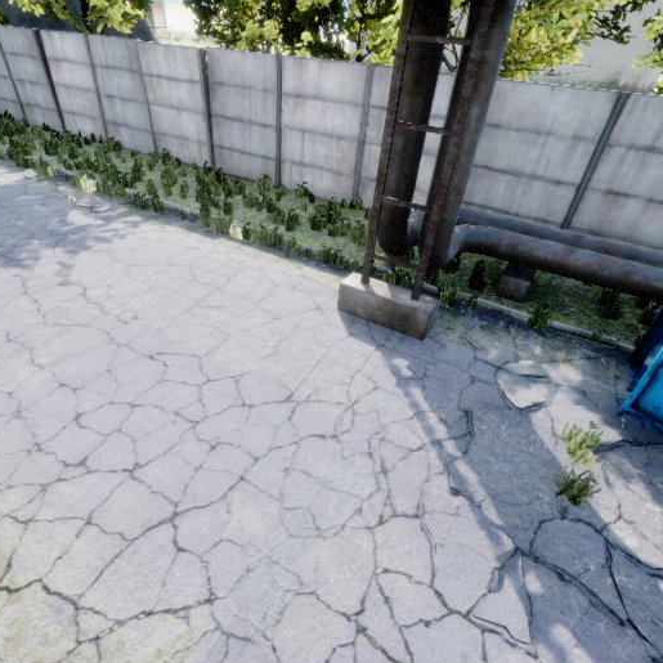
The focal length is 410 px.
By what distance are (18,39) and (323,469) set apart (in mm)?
22141

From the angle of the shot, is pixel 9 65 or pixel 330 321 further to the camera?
pixel 9 65

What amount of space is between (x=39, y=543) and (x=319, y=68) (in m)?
12.6

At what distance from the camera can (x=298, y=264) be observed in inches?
378

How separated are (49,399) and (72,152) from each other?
13.7 m

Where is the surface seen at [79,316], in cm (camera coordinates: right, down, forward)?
(-451, -27, 715)

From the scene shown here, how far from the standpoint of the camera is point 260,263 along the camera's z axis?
31.1 ft

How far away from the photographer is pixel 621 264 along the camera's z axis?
26.0 ft

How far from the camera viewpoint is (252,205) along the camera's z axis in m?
12.4

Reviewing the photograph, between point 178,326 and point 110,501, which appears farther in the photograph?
point 178,326

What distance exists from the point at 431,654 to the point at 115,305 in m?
7.14

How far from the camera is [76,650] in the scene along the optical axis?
325 cm

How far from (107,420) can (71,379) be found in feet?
3.67

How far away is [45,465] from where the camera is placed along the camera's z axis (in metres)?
4.65

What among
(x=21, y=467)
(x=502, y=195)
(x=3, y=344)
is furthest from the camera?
(x=502, y=195)

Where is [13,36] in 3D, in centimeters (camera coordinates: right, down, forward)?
(-1315, -1212, 1693)

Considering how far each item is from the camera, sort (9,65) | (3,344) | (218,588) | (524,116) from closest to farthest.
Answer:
1. (218,588)
2. (3,344)
3. (524,116)
4. (9,65)

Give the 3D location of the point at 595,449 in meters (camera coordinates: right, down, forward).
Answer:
(3.59, 1.63, 5.73)

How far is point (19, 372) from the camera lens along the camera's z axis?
5.86 metres

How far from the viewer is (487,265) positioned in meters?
10.5

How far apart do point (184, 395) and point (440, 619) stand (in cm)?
412

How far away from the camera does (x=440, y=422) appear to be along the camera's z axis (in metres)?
5.86

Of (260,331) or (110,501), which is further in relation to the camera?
(260,331)
